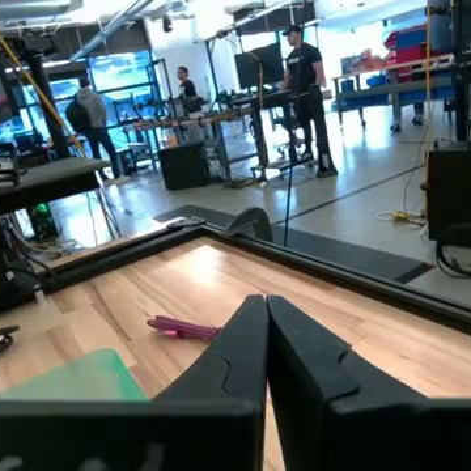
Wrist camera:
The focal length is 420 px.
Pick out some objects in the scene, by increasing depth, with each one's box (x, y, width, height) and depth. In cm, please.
red storage bin: [389, 44, 38, 19]; 404.2 cm
black monitor: [236, 42, 48, 47]; 434.8 cm
black box: [158, 143, 51, 47]; 491.6 cm

